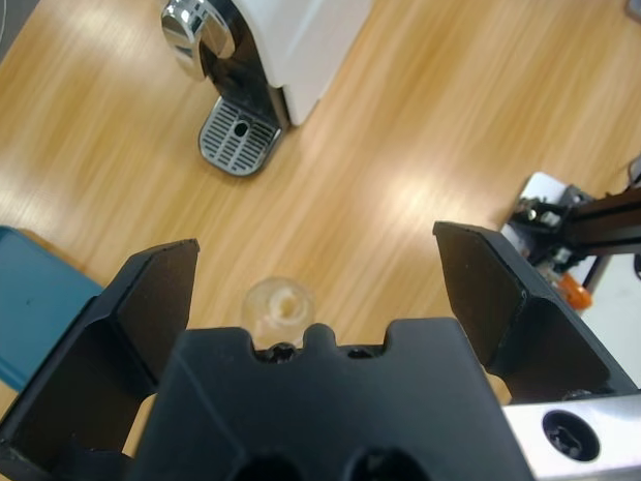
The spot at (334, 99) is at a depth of 39.6cm.
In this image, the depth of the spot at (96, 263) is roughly 38.8cm.
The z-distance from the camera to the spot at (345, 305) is 37.0cm.
